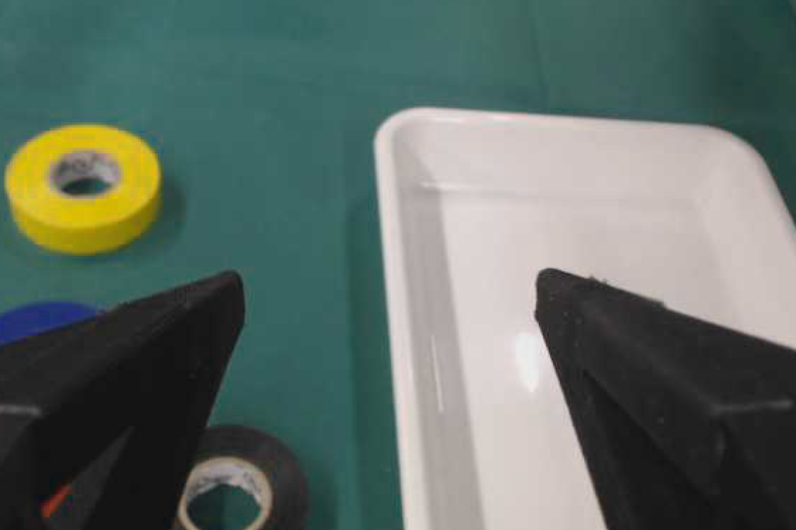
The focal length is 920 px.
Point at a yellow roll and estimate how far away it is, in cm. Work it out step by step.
Location: (64, 222)
Opposite edges: (6, 189), (159, 189)
Size in the image = 159 - 6 = 153 px
Real size ≈ 7.1 cm
Distance = focal length * real size / size in the image = 920 * 7.1 / 153 = 42.7 cm
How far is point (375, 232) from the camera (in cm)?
48.7
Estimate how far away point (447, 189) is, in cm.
51.0
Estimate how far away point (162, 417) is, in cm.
12.9
